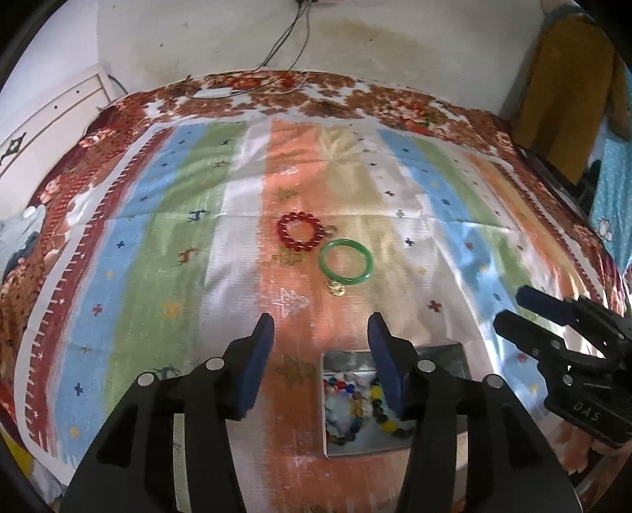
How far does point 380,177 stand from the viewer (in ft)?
1.539

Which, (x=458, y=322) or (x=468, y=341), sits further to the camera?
(x=458, y=322)

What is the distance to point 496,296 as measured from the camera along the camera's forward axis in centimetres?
32.4

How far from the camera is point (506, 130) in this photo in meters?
0.807

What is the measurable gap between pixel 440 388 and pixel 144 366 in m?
0.274

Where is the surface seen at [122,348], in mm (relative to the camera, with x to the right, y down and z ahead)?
(-230, 102, 198)

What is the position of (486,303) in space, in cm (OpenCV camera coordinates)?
(25.7, 6.7, 31.0)

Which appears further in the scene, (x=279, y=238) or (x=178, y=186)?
(x=178, y=186)

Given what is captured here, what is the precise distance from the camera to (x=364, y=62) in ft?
2.484

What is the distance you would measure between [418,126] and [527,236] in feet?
1.735

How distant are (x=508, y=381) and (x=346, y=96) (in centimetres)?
94.5

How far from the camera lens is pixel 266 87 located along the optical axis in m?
0.715

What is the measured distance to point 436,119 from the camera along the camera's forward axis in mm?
789

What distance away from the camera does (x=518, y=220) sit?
499mm

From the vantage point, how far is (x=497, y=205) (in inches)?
20.38

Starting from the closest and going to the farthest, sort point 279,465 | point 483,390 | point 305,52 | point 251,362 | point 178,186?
point 483,390 → point 251,362 → point 279,465 → point 178,186 → point 305,52

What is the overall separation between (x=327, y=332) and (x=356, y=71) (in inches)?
40.87

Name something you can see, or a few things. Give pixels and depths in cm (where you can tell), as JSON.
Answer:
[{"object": "green bangle", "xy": [347, 261]}, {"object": "red bead bracelet", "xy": [300, 232]}, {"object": "multicoloured bracelet", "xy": [344, 389]}, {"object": "striped bedsheet", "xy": [158, 245], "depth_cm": 29.6}]
